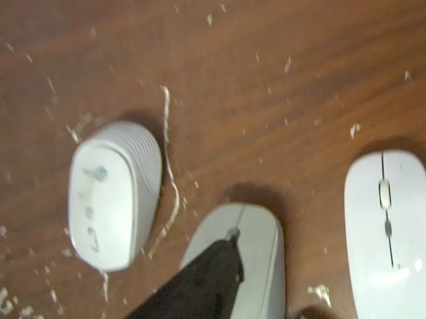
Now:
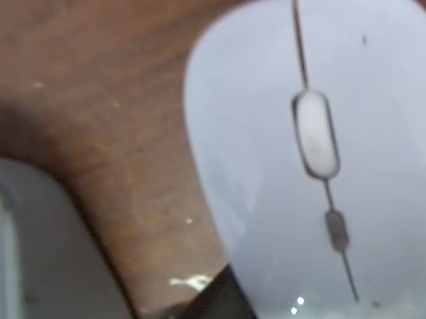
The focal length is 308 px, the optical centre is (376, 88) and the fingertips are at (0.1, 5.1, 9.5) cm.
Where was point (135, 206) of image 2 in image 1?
[305, 242]
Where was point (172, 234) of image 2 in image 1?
[316, 259]
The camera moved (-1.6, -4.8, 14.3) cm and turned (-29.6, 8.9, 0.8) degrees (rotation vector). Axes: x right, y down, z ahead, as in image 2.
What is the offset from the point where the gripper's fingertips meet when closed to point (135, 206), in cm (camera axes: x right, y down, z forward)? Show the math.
In image 1: (305, 242)
Lens distortion: small, but non-square pixels can throw off triangulation
Depth by eye ~ 9.0 cm
Right of the camera ~ -7.0 cm
Down from the camera ~ 3.2 cm
Offset = (right, down, depth) - fingertips = (-7.0, 3.2, 9.0) - (0.1, 5.1, 9.5) = (-7.1, -1.9, -0.5) cm
Would the fingertips close on that exact spot? no
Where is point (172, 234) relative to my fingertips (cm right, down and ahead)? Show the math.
In image 1: (316, 259)
Lens distortion: small, but non-square pixels can throw off triangulation
Depth by eye ~ 9.3 cm
Right of the camera ~ -6.2 cm
Down from the camera ~ 4.2 cm
Offset = (right, down, depth) - fingertips = (-6.2, 4.2, 9.3) - (0.1, 5.1, 9.5) = (-6.3, -0.9, -0.2) cm
Would the fingertips close on that exact spot? no
